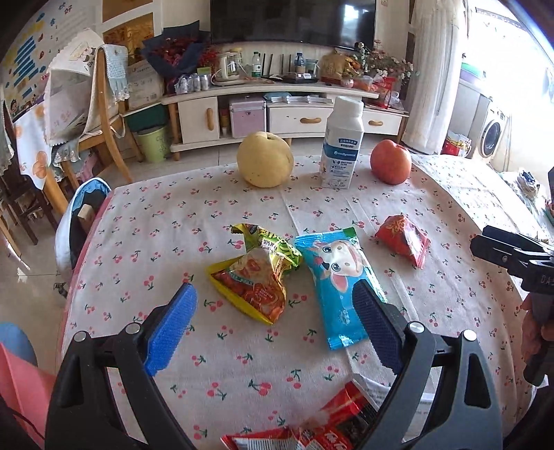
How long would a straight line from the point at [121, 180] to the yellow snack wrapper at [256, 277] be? Just about 147.5 cm.
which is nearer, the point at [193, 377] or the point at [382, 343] Going with the point at [382, 343].
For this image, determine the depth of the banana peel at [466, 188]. There isn't a banana peel in this view.
